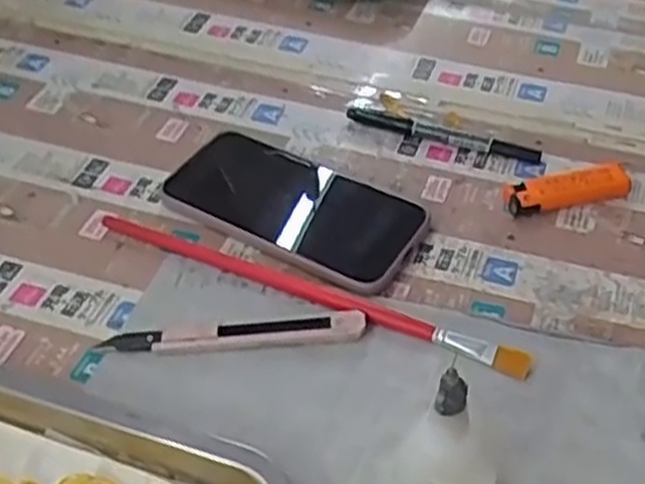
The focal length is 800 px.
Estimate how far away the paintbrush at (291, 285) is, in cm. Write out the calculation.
Opposite edges: (103, 225), (532, 369)
Physical size across the view ≈ 25.8 cm
Size in the image = √((532 − 103)² + (369 − 225)²) = 453 px
Depth = focal length × physical size ÷ size in the image = 800 × 25.8 ÷ 453 = 45.6 cm
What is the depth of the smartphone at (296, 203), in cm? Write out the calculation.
Opposite edges: (181, 164), (406, 258)
Physical size across the view ≈ 15.3 cm
Size in the image = √((406 − 181)² + (258 − 164)²) = 244 px
Depth = focal length × physical size ÷ size in the image = 800 × 15.3 ÷ 244 = 50.2 cm
